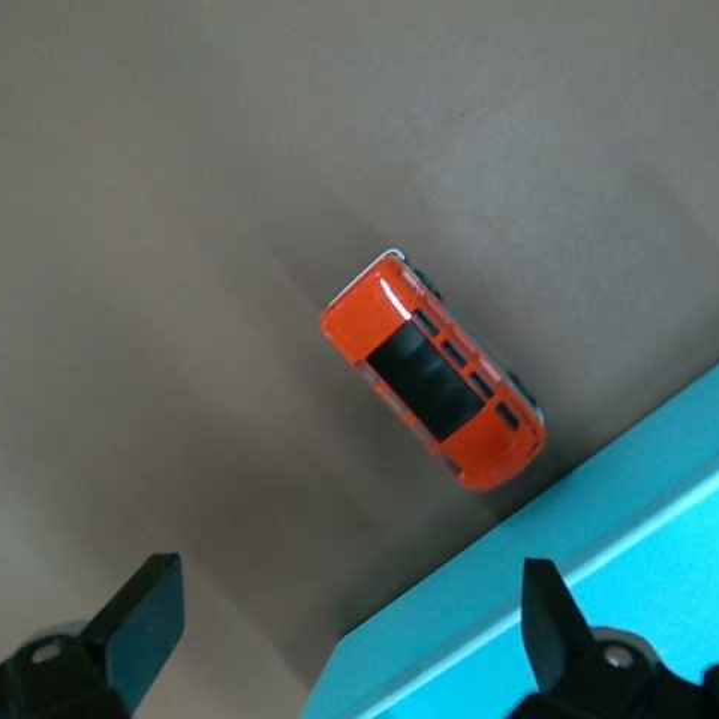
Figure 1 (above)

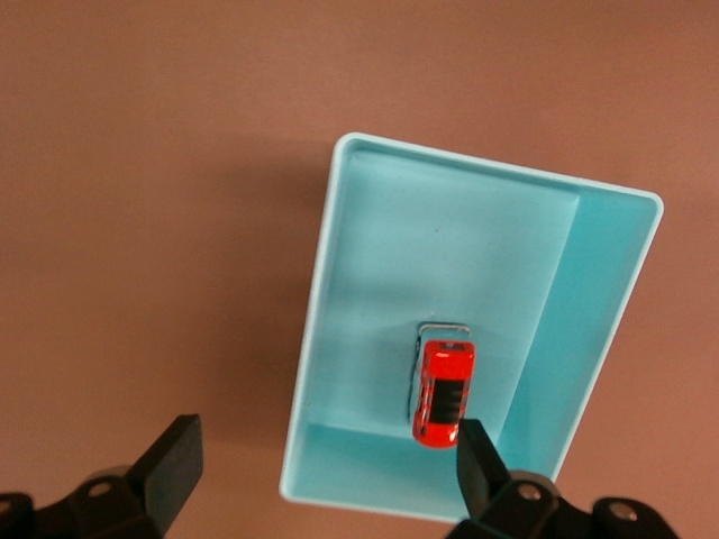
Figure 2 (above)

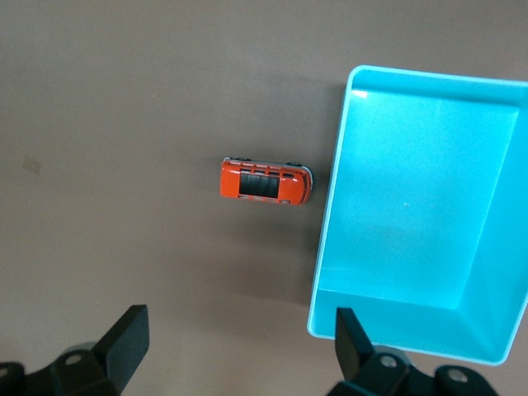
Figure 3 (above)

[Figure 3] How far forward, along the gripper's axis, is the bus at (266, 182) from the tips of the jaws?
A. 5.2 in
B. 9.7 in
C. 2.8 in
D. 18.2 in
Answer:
B.
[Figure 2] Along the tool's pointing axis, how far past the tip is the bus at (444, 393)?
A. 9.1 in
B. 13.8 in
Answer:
A.
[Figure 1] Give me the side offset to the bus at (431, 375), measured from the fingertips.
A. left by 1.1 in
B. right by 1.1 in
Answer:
B.
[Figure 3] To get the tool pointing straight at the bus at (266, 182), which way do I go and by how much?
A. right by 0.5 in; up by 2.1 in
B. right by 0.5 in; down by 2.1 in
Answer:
A.
